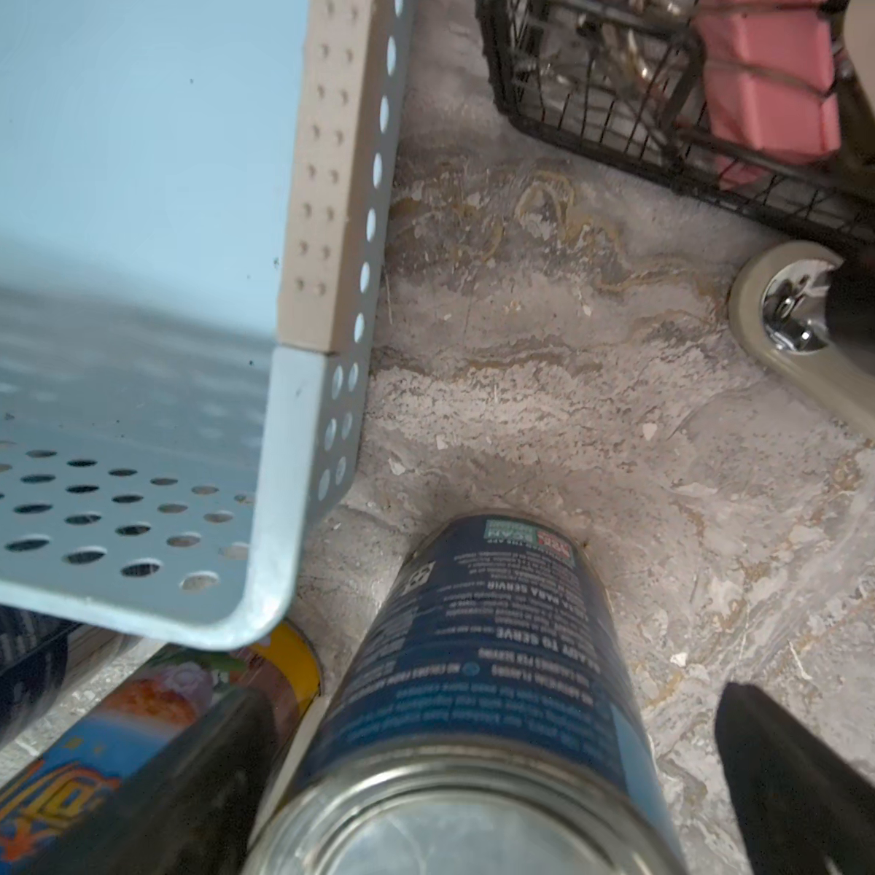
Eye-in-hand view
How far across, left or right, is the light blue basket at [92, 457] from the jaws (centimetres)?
Probably 14.6 centimetres left.
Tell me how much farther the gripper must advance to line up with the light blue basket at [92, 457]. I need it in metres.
0.088 metres forward.
